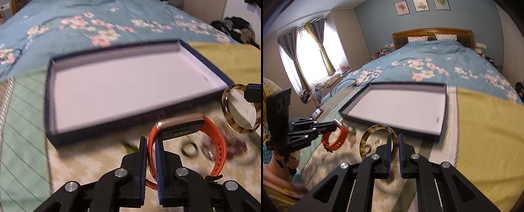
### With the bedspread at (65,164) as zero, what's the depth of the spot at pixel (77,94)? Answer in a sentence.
Relative to the camera, the spot at pixel (77,94) is deeper than the bedspread at (65,164) by 3.3 inches.

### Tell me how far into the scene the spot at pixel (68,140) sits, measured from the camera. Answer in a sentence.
In this image, the depth of the spot at pixel (68,140) is roughly 7.3 inches.

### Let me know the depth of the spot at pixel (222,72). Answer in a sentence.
Seen from the camera, the spot at pixel (222,72) lies at a depth of 10.3 inches.

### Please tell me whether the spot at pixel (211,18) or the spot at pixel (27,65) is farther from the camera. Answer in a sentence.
Between the spot at pixel (27,65) and the spot at pixel (211,18), the one that lies farther from the camera is the spot at pixel (211,18).

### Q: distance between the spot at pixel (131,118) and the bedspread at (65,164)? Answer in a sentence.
Going straight from the spot at pixel (131,118) to the bedspread at (65,164) covers 3.9 inches.

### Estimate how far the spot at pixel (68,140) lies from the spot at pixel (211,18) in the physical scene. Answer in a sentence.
The straight-line distance between the spot at pixel (211,18) and the spot at pixel (68,140) is 91.6 inches.

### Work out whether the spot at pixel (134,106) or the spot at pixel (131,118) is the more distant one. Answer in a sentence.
In terms of distance to the camera, between the spot at pixel (134,106) and the spot at pixel (131,118) the larger belongs to the spot at pixel (134,106).

